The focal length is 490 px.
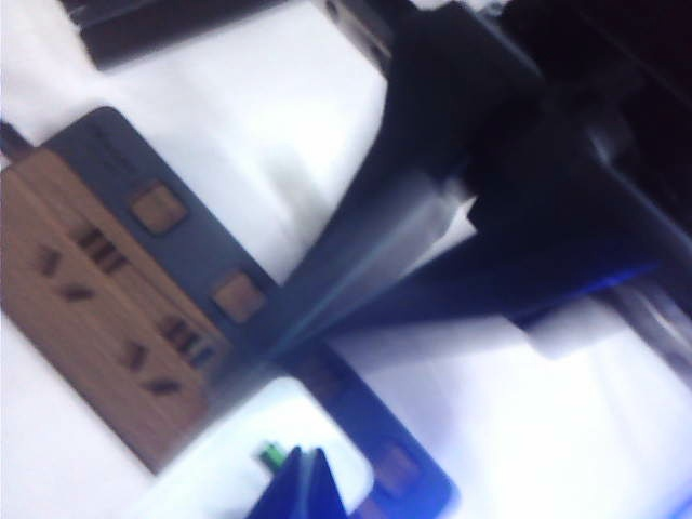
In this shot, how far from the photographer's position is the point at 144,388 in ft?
0.534

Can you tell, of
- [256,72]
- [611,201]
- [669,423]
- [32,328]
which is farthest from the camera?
[669,423]

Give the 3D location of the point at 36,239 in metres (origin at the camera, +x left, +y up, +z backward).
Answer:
(0.104, 0.007, -0.161)

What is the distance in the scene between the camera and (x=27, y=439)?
0.180 meters

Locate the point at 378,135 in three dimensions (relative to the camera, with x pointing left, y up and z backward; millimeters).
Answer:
(-5, 29, -112)

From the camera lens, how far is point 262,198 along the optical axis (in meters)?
0.210

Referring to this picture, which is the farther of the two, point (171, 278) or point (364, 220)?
point (171, 278)

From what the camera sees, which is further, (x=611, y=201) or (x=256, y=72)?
(x=256, y=72)

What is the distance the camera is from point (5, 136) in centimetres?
17.6

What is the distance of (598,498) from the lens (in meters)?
0.227

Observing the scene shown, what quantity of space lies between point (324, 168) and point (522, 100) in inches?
4.82

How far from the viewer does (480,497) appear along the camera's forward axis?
0.215 meters

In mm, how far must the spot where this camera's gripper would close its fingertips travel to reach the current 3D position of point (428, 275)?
44

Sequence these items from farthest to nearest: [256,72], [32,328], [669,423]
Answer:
[669,423]
[256,72]
[32,328]

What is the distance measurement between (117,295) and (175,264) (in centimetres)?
2.1

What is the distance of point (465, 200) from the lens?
12.3cm

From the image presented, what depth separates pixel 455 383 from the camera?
21.9 centimetres

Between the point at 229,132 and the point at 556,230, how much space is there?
0.155 meters

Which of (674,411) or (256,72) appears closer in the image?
(256,72)

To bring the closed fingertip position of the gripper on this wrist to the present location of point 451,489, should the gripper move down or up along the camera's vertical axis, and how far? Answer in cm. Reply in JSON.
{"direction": "down", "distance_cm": 4.8}

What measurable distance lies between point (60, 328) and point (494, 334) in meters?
0.173

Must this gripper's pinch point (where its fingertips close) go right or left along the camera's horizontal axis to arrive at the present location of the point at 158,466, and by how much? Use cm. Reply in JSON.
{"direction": "left", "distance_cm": 5.5}

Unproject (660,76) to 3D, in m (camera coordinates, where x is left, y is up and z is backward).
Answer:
(-0.063, 0.038, -0.102)

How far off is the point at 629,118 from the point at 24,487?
223 mm

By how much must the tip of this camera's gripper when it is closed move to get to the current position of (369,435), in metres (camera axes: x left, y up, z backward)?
(-0.014, -0.026, -0.085)

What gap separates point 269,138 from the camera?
0.214 metres

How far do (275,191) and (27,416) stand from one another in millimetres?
126
